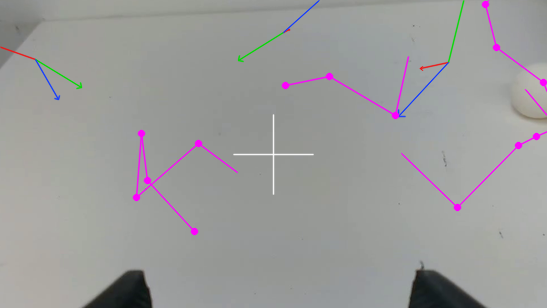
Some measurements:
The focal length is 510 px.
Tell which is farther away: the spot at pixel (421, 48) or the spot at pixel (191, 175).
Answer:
the spot at pixel (421, 48)
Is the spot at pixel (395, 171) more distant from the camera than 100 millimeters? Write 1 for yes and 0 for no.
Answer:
1
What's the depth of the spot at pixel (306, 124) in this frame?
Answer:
393 millimeters
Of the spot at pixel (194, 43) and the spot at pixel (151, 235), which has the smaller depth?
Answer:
the spot at pixel (151, 235)
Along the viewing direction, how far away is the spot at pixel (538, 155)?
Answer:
354 millimeters
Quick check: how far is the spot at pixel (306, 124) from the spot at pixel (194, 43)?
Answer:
173 millimeters
